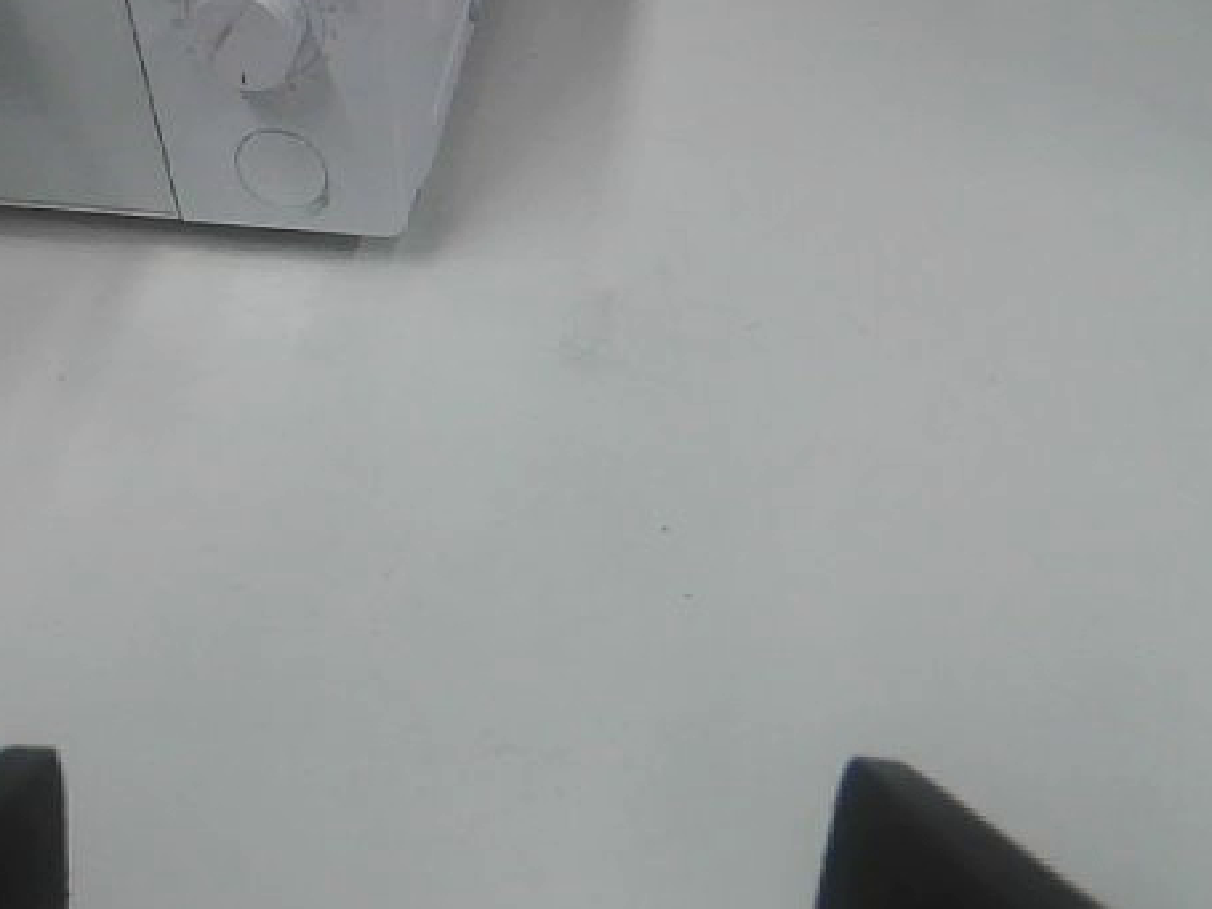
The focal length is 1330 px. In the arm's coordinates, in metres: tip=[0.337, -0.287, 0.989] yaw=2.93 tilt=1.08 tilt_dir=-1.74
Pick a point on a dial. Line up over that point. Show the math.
Dial: at (249, 17)
Spot straight below the gripper: below the picture
Error right in the picture ≈ -0.069 m
Error up in the picture ≈ 0.353 m
Picture right, in the arm's axes = (cos(yaw), sin(yaw)) = (cos(2.93), sin(2.93)) = (-0.978, 0.210)
Picture up, in the arm's axes = (-sin(yaw), cos(yaw)) = (-0.210, -0.978)
Move = error right × picture right + error up × picture up = -0.069 × (-0.978, 0.210) + 0.353 × (-0.210, -0.978) = (-0.007, -0.360) m
Goal = tip + move = (0.337, -0.287) + (-0.007, -0.360) = (0.330, -0.647) m
Length of the move = √((-0.007)² + (-0.360)²) = 0.360 m
Lined up before the move (within 0.02 m)? 0.360 ≥ 0.02, so no
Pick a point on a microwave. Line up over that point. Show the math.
Microwave: at (249, 70)
Spot straight below the gripper: below the picture
Error right in the picture ≈ -0.072 m
Error up in the picture ≈ 0.354 m
Picture right, in the arm's axes = (cos(yaw), sin(yaw)) = (cos(2.93), sin(2.93)) = (-0.978, 0.210)
Picture up, in the arm's axes = (-sin(yaw), cos(yaw)) = (-0.210, -0.978)
Move = error right × picture right + error up × picture up = -0.072 × (-0.978, 0.210) + 0.354 × (-0.210, -0.978) = (-0.004, -0.361) m
Goal = tip + move = (0.337, -0.287) + (-0.004, -0.361) = (0.333, -0.648) m
Length of the move = √((-0.004)² + (-0.361)²) = 0.361 m
Lined up before the move (within 0.02 m)? 0.361 ≥ 0.02, so no
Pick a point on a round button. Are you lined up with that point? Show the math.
Round button: at (283, 171)
Spot straight below the gripper: below the picture
Error right in the picture ≈ -0.069 m
Error up in the picture ≈ 0.369 m
Picture right, in the arm's axes = (cos(yaw), sin(yaw)) = (cos(2.93), sin(2.93)) = (-0.978, 0.210)
Picture up, in the arm's axes = (-sin(yaw), cos(yaw)) = (-0.210, -0.978)
Move = error right × picture right + error up × picture up = -0.069 × (-0.978, 0.210) + 0.369 × (-0.210, -0.978) = (-0.010, -0.375) m
Goal = tip + move = (0.337, -0.287) + (-0.010, -0.375) = (0.327, -0.662) m
Length of the move = √((-0.010)² + (-0.375)²) = 0.375 m
Lined up (within 0.02 m)? 0.375 ≥ 0.02, so no
